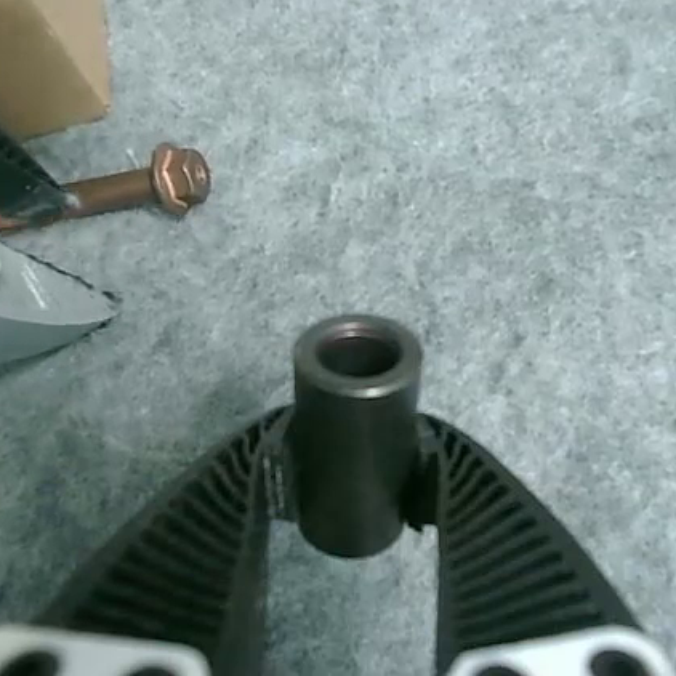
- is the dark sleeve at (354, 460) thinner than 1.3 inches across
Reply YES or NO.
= YES
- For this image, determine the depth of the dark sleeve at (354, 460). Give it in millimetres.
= 109
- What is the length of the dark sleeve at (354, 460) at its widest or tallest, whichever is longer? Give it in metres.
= 0.041
